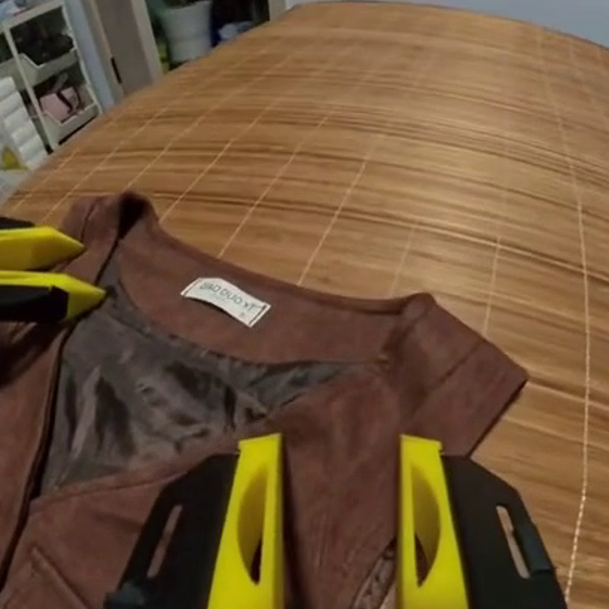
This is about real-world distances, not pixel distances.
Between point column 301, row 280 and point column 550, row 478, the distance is 21.1 centimeters.
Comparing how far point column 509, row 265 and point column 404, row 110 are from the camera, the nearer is point column 509, row 265.
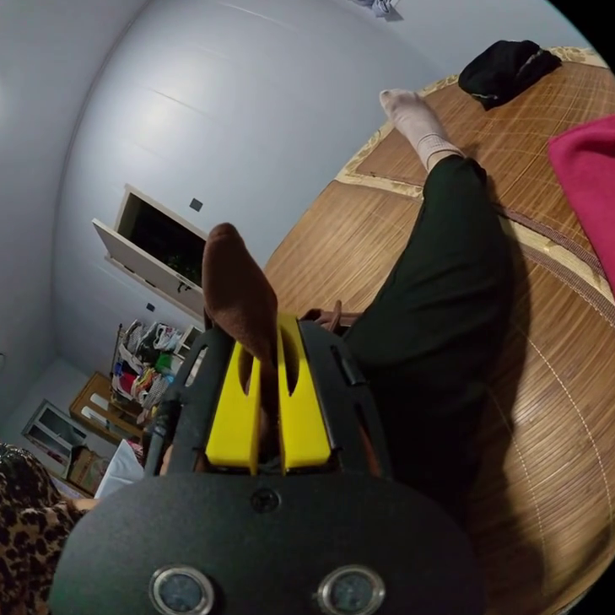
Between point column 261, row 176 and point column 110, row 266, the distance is 268.7 centimeters.
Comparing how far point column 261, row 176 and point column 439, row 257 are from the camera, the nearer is point column 439, row 257.
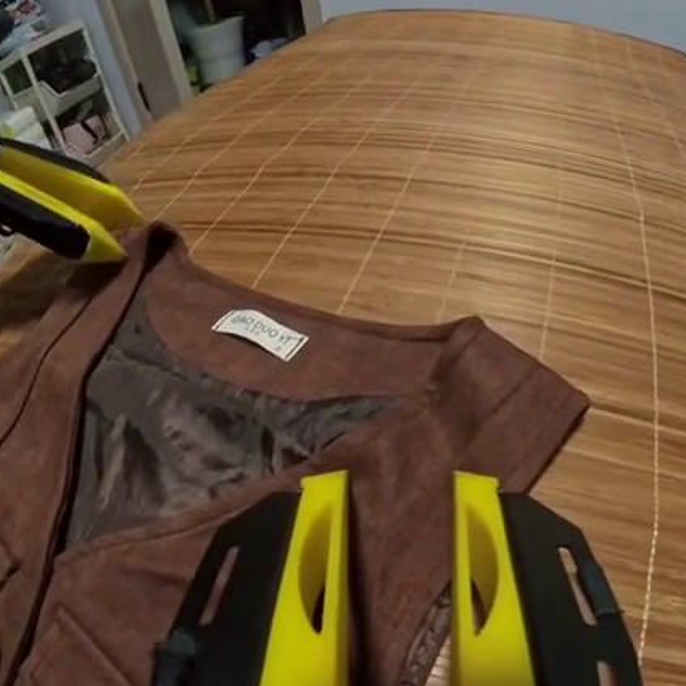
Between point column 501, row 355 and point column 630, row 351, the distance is 9.3 centimeters.
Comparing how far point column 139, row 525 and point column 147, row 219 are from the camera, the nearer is point column 139, row 525.
